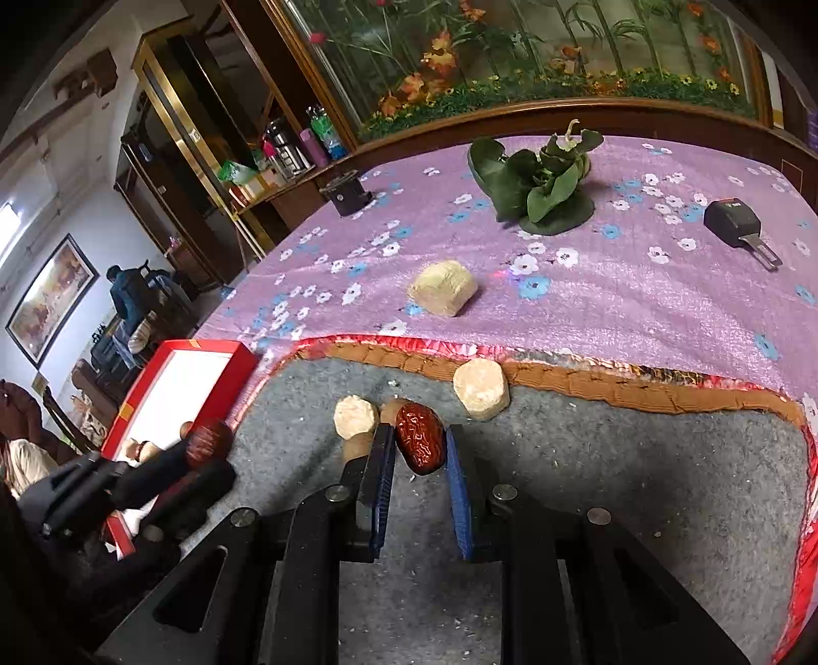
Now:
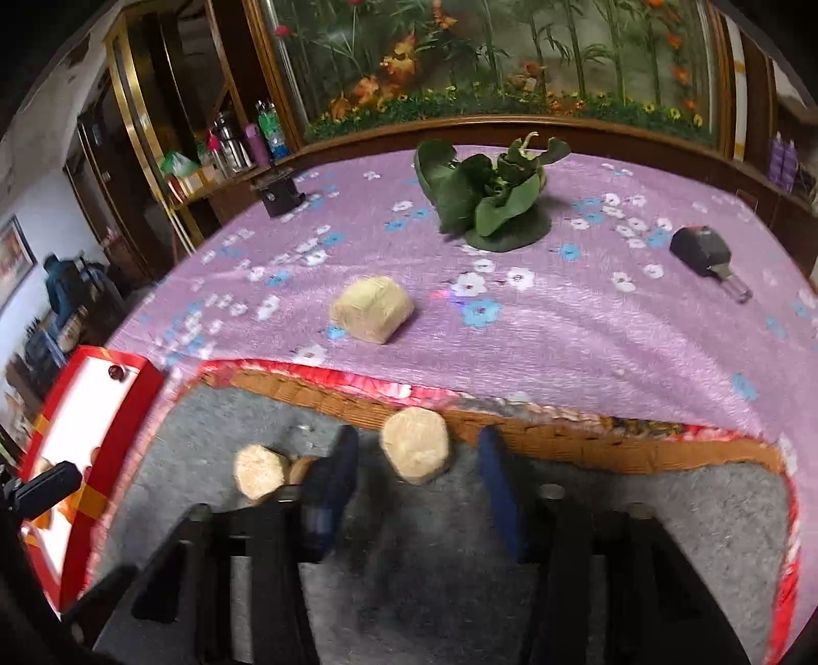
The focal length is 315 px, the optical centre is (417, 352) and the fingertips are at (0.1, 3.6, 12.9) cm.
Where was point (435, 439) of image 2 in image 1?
[495, 381]
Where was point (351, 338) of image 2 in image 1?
[427, 313]
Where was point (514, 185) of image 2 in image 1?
[557, 175]
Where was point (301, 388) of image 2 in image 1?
[388, 353]
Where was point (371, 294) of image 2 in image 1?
[442, 275]
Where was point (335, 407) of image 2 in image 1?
[416, 366]
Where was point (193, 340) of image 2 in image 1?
[282, 326]
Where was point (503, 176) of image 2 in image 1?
[547, 167]
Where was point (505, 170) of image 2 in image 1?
[548, 162]
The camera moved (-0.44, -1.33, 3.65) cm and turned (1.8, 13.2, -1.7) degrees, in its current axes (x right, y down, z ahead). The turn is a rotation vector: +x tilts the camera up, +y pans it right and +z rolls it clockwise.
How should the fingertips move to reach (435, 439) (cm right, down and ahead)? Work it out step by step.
Match in image 1: (495, 381)
Lens distortion: small
Without the rotation = (495, 381) rotated by (-1.8, -13.2, 1.7) degrees = (420, 391)
Disparity in y = 391 - 439 = -48 px
Pixels from centre = 391 - 352 = 39 px
Depth = (focal length × move down - pixels from centre × move ahead) / disparity = (315 × (-1.33) - 39 × 3.65) / (-48) = (-418.95 - 142.35) / (-48) = -561.3 / (-48) = 11.7 cm
Right of the camera = (x - centre x) × depth / focal length = (435 - 417) × 11.7 / 315 = 0.7 cm
Down from the camera = (y - centre y) × depth / focal length = (439 - 352) × 11.7 / 315 = 3.2 cm
From the fingertips = (right, down, depth) - fingertips = (0.7, 3.2, 11.7) - (0.1, 3.6, 12.9) = (0.6, -0.4, -1.2) cm
Between the fingers? yes
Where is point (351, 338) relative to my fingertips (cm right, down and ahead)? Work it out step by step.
Match in image 1: (427, 313)
Lens distortion: small
Without the rotation = (427, 313) rotated by (-1.8, -13.2, 1.7) degrees = (355, 322)
Disparity in y = 322 - 338 = -16 px
Pixels from centre = 322 - 352 = -30 px
Depth = (focal length × move down - pixels from centre × move ahead) / disparity = (315 × (-1.33) - (-30) × 3.65) / (-16) = (-418.95 - (-109.5)) / (-16) = -309.45 / (-16) = 19.3 cm
Right of the camera = (x - centre x) × depth / focal length = (351 - 417) × 19.3 / 315 = -4.0 cm
Down from the camera = (y - centre y) × depth / focal length = (338 - 352) × 19.3 / 315 = -0.9 cm
From the fingertips = (right, down, depth) - fingertips = (-4.0, -0.9, 19.3) - (0.1, 3.6, 12.9) = (-4.1, -4.5, 6.4) cm
Between the fingers? no
